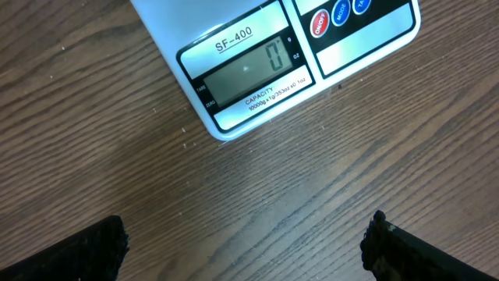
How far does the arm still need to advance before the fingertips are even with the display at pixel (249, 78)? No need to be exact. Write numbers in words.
Eight centimetres.
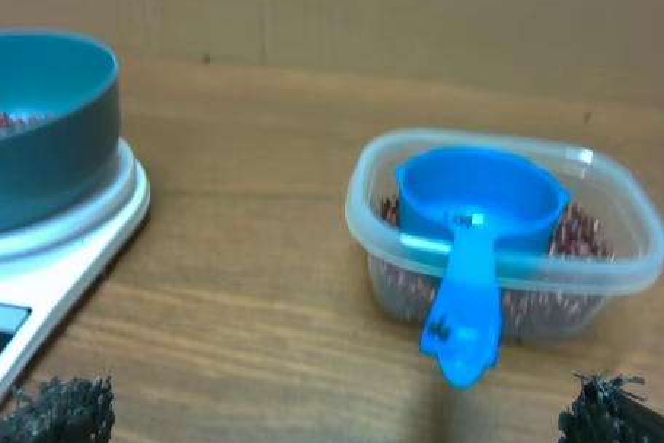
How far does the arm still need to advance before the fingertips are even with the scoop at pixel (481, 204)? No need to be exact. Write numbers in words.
Twenty-one centimetres.
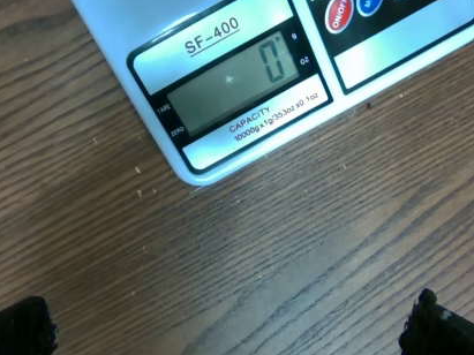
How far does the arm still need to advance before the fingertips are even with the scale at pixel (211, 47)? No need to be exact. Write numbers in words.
Eight centimetres.
